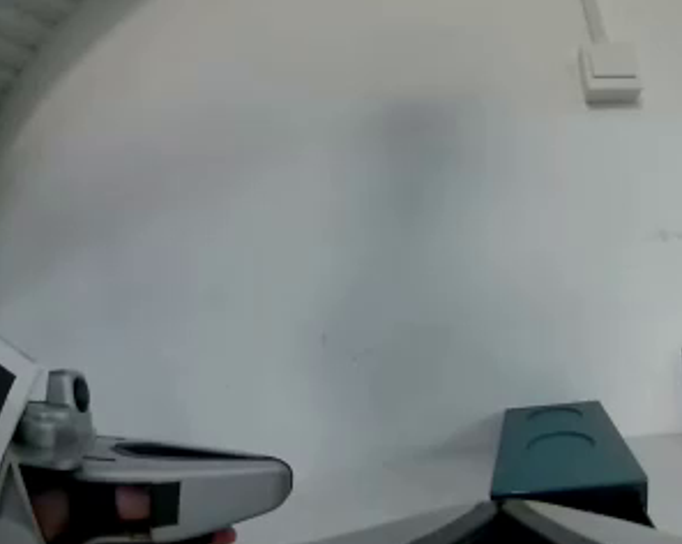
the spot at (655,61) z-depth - 37.4 cm.
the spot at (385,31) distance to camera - 61.0 cm.
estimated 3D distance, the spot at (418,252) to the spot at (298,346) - 27.0 cm.
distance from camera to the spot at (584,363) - 40.1 cm.
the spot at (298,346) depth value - 63.8 cm.
